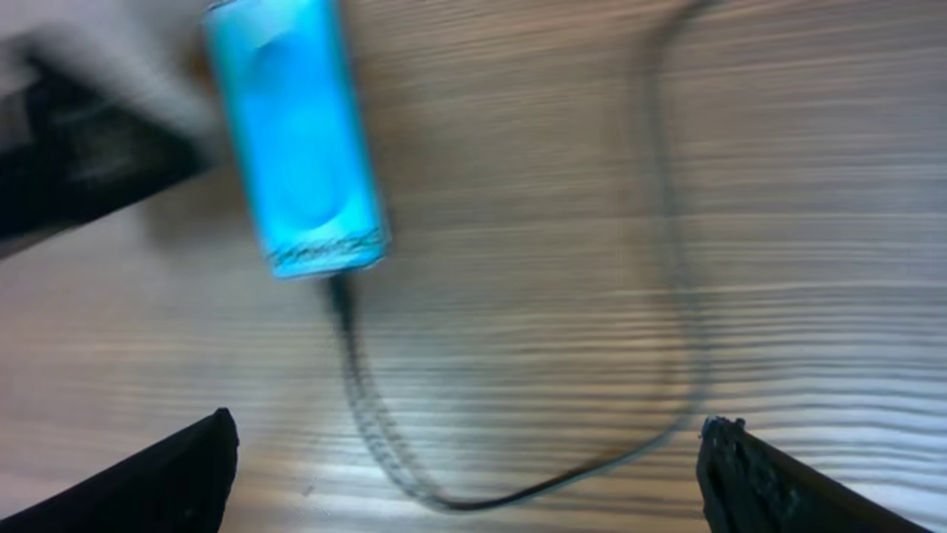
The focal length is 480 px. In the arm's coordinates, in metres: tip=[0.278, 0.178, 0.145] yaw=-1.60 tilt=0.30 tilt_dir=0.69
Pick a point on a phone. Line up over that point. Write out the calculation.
Phone: at (274, 37)
Going straight down, the gripper lands at: (530, 273)
Error right in the picture ~ -0.130 m
Error up in the picture ~ 0.115 m
Picture right, in the arm's axes = (cos(yaw), sin(yaw)) = (cos(-1.60), sin(-1.60)) = (-0.029, -1.000)
Picture up, in the arm's axes = (-sin(yaw), cos(yaw)) = (1.000, -0.029)
Move = error right * picture right + error up * picture up = -0.130 * (-0.029, -1.000) + 0.115 * (1.000, -0.029) = (0.119, 0.127) m
Goal = tip + move = (0.278, 0.178) + (0.119, 0.127) = (0.397, 0.305) m
Distance to move = sqrt(0.119**2 + 0.127**2) = 0.174 m
Already lined up (within 0.02 m)? 0.174 >= 0.02, so no
